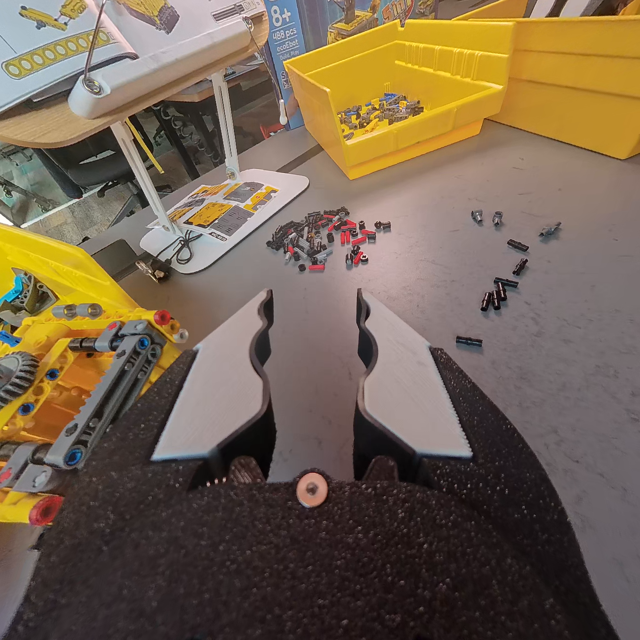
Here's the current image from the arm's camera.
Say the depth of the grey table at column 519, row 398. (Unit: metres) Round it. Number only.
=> 0.16
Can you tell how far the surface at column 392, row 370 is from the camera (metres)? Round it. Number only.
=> 0.09
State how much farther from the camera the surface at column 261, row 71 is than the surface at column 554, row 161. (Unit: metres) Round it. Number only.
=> 1.16
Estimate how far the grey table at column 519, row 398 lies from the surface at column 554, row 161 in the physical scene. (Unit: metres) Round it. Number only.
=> 0.29
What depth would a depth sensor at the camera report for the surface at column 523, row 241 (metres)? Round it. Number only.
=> 0.23
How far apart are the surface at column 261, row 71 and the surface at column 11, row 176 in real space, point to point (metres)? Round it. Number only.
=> 3.82
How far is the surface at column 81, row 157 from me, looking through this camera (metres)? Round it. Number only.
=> 1.83
